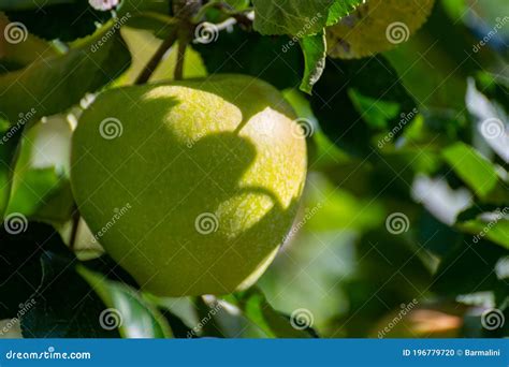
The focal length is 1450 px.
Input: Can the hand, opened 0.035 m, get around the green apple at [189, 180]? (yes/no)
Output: No.
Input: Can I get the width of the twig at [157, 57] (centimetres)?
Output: To grasp the twig at [157, 57], the gripper must open about 0.3 cm.
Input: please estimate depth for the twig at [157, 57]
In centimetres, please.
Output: The twig at [157, 57] lies at roughly 50.5 cm from the camera.
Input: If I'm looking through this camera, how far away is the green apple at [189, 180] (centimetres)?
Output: The green apple at [189, 180] lies at roughly 46.3 cm from the camera.
